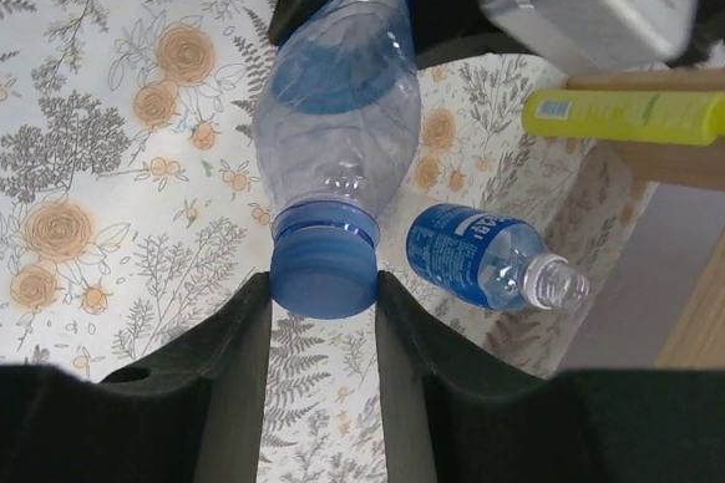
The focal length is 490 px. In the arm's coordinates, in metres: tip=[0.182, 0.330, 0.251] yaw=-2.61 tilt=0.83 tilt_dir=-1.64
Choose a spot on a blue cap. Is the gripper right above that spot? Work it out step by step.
Blue cap: at (324, 271)
Going straight down, the gripper lands at: (324, 283)
Error right in the picture ≈ -0.007 m
Error up in the picture ≈ 0.009 m
Picture right, in the arm's axes = (cos(yaw), sin(yaw)) = (cos(-2.61), sin(-2.61)) = (-0.862, -0.507)
Picture up, in the arm's axes = (-sin(yaw), cos(yaw)) = (0.507, -0.862)
Move = error right · picture right + error up · picture up = -0.007 · (-0.862, -0.507) + 0.009 · (0.507, -0.862) = (0.011, -0.004) m
Target = tip + move = (0.182, 0.330) + (0.011, -0.004) = (0.193, 0.326) m
Length of the move = √(0.011² + (-0.004)²) = 0.012 m
Lined up (within 0.02 m)? 0.012 < 0.02, so yes
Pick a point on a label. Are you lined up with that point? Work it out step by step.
Label: at (449, 239)
Going straight down, the gripper lands at: (324, 283)
Error right in the picture ≈ 0.147 m
Error up in the picture ≈ -0.027 m (as if seen from straight overhead; perspective puts the point's pixel above the landing spot)
Picture right, in the arm's axes = (cos(yaw), sin(yaw)) = (cos(-2.61), sin(-2.61)) = (-0.862, -0.507)
Picture up, in the arm's axes = (-sin(yaw), cos(yaw)) = (0.507, -0.862)
Move = error right · picture right + error up · picture up = 0.147 · (-0.862, -0.507) + (-0.027) · (0.507, -0.862) = (-0.140, -0.051) m
Target = tip + move = (0.182, 0.330) + (-0.140, -0.051) = (0.042, 0.279) m
Length of the move = √((-0.140)² + (-0.051)²) = 0.149 m
Lined up (within 0.02 m)? 0.149 ≥ 0.02, so no
